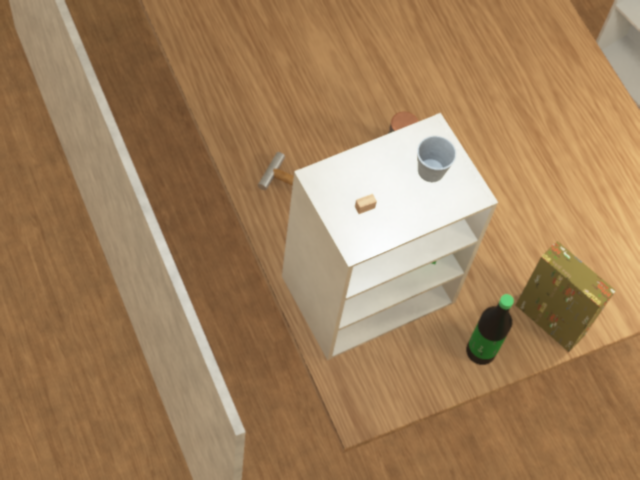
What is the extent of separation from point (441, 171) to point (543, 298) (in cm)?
56.3

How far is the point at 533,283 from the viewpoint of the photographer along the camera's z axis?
2.966m

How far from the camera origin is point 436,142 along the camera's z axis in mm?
2625

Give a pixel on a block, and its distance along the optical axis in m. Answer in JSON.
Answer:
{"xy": [365, 203], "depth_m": 2.572}

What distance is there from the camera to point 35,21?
348.6 cm

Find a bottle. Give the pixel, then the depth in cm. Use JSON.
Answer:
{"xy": [490, 332], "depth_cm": 285.5}

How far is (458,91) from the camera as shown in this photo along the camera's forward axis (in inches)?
133.74

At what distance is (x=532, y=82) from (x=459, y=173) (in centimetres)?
87.4

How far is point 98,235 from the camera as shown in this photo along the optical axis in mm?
3845

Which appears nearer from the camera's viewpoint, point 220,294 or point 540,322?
point 540,322

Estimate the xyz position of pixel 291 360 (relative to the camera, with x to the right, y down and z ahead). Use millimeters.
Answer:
(-87, 369, 3749)

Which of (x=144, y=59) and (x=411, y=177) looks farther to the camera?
(x=144, y=59)

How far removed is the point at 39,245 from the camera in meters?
3.861

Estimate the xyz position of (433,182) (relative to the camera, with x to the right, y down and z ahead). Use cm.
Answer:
(24.5, -12.4, 264.5)

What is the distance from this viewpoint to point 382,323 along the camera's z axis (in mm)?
3038

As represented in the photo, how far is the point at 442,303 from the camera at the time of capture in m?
3.077

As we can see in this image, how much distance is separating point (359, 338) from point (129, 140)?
4.600 ft

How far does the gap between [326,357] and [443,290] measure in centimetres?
35.2

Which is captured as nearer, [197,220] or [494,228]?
[494,228]
